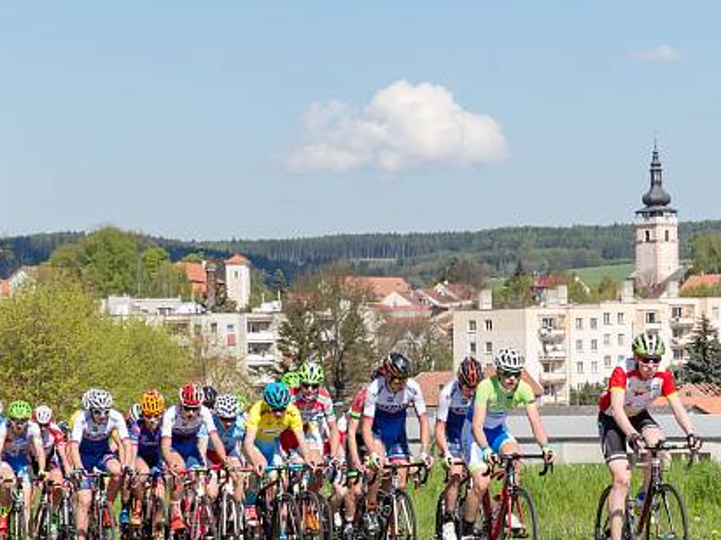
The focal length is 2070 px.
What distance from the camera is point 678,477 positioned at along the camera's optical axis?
115 feet

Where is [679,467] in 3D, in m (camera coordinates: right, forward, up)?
(6.14, 39.42, -3.80)

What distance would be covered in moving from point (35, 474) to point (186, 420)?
353 cm

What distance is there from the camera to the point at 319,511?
66.9ft

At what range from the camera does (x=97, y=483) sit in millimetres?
23371

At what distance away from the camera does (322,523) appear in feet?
67.2

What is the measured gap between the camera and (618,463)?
16069mm

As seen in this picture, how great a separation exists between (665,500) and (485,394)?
6.05ft

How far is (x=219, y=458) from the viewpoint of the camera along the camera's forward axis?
860 inches

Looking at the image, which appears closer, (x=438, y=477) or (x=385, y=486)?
(x=385, y=486)

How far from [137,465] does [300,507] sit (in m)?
2.99

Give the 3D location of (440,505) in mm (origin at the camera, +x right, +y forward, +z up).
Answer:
(724, 18719, -2149)

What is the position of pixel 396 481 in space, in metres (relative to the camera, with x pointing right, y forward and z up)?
(0.34, 19.36, -1.99)

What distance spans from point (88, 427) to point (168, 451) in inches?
66.9

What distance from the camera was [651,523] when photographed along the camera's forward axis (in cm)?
1634

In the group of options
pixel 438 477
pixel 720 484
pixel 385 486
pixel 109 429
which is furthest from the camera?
pixel 438 477

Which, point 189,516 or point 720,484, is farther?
point 720,484

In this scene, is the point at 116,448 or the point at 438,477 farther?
the point at 438,477

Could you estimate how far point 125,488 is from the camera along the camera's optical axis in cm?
2323

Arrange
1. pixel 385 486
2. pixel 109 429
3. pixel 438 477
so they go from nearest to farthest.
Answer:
pixel 385 486 → pixel 109 429 → pixel 438 477

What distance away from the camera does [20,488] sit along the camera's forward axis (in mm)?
24856

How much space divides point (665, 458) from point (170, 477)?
7.74 metres

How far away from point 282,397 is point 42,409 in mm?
5375
